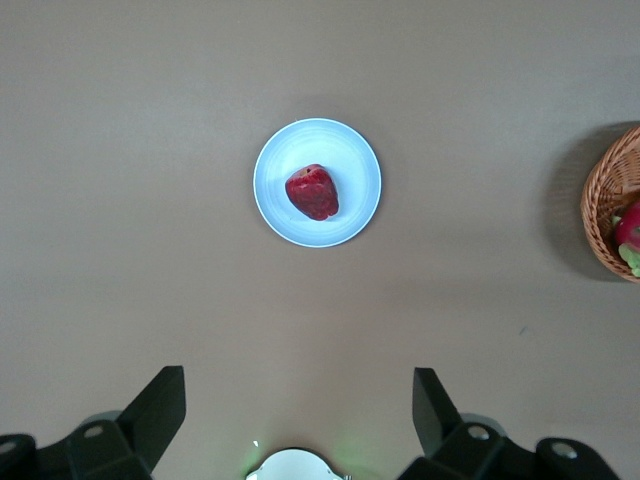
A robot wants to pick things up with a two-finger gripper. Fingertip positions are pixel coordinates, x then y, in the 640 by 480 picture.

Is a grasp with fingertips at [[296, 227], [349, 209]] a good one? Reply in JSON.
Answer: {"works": false, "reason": "slips"}

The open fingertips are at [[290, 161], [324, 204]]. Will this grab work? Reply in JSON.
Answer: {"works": false, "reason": "slips"}

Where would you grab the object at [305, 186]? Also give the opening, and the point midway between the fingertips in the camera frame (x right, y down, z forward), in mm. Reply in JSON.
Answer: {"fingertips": [[288, 205], [337, 180]], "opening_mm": 83, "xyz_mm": [-15, -77, 583]}

